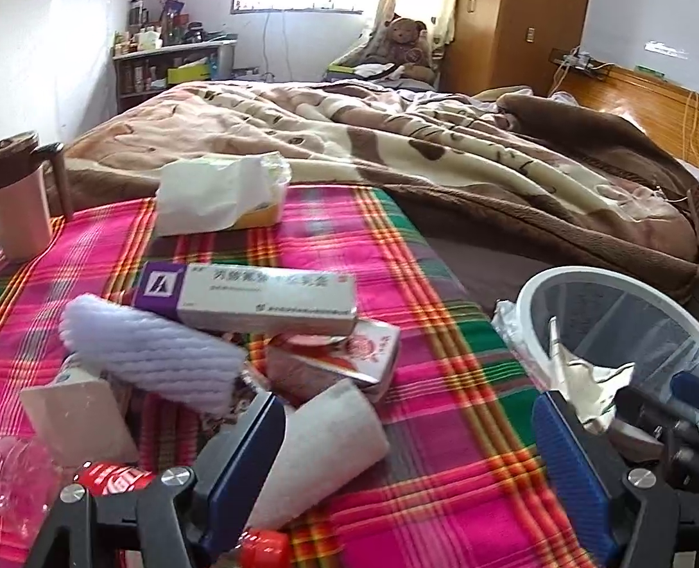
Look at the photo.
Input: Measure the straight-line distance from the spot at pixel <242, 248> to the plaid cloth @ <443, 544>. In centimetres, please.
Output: I get 30.8 cm.
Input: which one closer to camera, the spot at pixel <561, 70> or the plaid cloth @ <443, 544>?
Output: The plaid cloth @ <443, 544>.
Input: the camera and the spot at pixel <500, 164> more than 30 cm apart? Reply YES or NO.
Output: YES
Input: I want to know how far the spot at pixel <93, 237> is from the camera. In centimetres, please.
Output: Estimated at 38.0 cm.
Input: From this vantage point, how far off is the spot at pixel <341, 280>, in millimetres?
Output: Somewhere near 241 mm.
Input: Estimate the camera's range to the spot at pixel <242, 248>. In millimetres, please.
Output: 376 mm.
